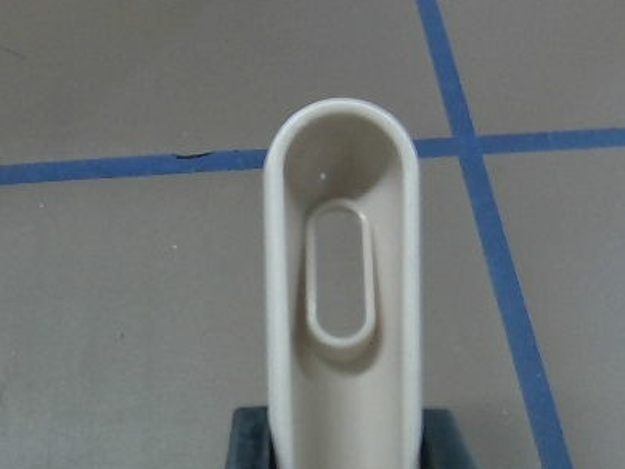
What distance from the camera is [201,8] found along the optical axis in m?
0.349

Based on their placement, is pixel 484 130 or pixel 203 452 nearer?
pixel 203 452

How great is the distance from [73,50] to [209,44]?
0.195 ft

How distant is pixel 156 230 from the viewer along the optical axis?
28.1cm

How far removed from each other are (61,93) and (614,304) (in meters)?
0.234

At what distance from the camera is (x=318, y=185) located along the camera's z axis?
17.4 cm

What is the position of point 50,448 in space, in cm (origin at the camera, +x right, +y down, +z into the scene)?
(-8.3, 6.8, 23.3)

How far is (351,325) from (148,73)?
149 millimetres

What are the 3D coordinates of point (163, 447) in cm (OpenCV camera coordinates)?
(-4.8, 6.8, 23.5)

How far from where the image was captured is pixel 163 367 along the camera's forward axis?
0.250m

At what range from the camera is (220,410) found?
9.55 inches

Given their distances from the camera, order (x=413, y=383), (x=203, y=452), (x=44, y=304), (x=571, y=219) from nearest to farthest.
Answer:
1. (x=413, y=383)
2. (x=203, y=452)
3. (x=44, y=304)
4. (x=571, y=219)

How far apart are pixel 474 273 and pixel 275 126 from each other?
0.101 m

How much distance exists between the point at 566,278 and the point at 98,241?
172 mm

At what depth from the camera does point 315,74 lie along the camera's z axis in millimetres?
328

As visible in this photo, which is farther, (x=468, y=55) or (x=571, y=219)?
(x=468, y=55)

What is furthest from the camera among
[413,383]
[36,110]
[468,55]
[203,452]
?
[468,55]

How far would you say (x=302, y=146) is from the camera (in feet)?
0.525

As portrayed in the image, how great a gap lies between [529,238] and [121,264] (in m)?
0.151

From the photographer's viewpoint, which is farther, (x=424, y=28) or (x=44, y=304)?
(x=424, y=28)

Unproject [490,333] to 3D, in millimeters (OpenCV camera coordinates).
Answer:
(62, 34, 262)

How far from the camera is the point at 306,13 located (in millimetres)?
349

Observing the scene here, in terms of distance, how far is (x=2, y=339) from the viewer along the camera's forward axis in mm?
254
